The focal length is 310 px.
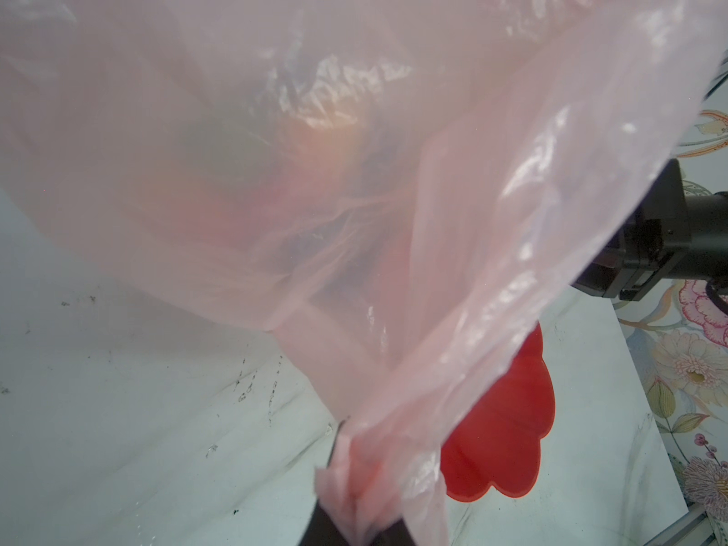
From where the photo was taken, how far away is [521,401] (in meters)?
0.350

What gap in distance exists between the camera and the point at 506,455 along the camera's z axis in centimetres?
30.3

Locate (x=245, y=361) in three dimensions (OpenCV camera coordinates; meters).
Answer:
(-0.091, 0.063, 0.235)

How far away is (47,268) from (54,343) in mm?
46

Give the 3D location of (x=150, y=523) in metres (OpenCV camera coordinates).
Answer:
(-0.125, 0.137, 0.179)

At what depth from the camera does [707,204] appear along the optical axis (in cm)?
20.2

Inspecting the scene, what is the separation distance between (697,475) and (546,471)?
471 mm

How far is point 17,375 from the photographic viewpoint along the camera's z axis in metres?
0.168

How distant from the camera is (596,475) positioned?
0.438 meters

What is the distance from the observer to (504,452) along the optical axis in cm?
30.5

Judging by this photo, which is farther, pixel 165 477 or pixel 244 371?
pixel 244 371

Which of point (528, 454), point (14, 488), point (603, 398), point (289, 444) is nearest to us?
point (14, 488)

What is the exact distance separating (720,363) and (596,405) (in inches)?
12.27

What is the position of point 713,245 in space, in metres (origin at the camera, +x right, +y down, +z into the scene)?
(0.218, -0.016, 0.197)

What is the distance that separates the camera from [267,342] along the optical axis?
9.78 inches

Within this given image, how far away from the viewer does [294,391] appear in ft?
0.814

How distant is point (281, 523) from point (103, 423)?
5.13 inches

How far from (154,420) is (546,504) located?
1.373ft

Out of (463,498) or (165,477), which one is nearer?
(165,477)

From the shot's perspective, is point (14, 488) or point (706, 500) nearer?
point (14, 488)

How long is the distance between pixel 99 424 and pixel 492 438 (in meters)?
0.327

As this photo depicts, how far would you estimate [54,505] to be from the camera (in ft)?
0.529

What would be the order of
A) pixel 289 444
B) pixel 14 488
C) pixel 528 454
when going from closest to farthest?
1. pixel 14 488
2. pixel 289 444
3. pixel 528 454
